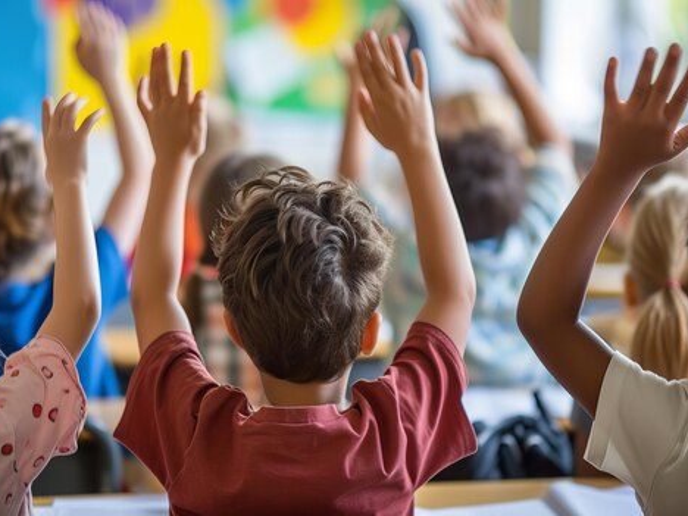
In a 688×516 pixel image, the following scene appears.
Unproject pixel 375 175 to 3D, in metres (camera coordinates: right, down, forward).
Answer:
(0.15, -0.39, 5.61)

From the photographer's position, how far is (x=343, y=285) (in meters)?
1.21

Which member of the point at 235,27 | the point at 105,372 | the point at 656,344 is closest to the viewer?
the point at 656,344

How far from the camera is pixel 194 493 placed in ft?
3.87

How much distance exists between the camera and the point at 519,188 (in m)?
2.60

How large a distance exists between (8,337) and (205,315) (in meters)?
0.54

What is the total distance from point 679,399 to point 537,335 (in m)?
0.16

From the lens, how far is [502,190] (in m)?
2.57

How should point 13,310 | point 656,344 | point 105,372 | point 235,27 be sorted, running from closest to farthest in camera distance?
point 656,344 < point 13,310 < point 105,372 < point 235,27

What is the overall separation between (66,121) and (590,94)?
4962 mm

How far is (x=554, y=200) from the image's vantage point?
258 cm

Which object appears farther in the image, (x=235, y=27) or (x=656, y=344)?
(x=235, y=27)

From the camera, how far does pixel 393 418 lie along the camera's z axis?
1.19 meters

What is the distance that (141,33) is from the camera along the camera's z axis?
5.63m

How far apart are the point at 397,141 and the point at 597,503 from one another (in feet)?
1.87

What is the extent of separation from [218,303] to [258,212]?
1.43 metres

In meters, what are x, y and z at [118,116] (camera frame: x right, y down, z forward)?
(-0.36, -0.22, 1.88)

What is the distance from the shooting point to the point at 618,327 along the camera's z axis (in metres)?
2.16

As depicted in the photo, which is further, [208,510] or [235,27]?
[235,27]

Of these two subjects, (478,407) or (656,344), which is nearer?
(656,344)

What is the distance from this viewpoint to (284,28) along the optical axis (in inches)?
229

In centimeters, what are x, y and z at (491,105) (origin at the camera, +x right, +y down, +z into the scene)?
(42, -43, 337)

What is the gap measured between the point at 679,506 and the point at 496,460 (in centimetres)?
91
